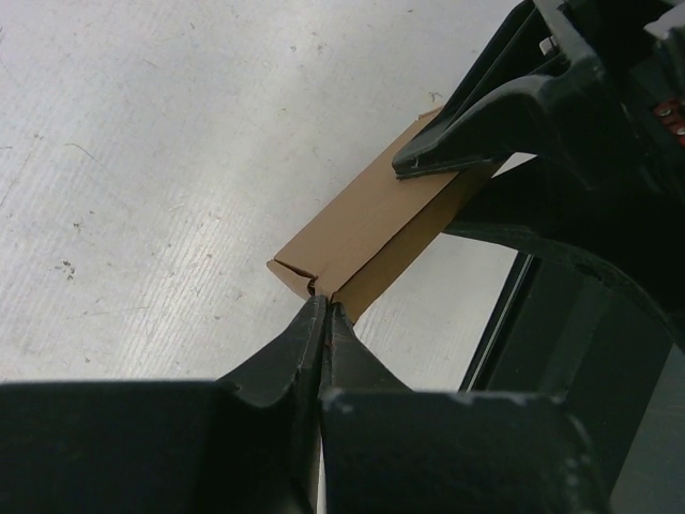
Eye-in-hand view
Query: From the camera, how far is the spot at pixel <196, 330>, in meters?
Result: 0.260 m or so.
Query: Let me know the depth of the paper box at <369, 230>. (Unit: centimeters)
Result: That's 16.7 cm.
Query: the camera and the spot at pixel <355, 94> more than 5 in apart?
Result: yes
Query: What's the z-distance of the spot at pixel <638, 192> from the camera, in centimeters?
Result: 12.3 cm.
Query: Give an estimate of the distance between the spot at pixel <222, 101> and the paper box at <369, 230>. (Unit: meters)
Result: Roughly 0.156 m.
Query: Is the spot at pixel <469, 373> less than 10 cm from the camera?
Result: no
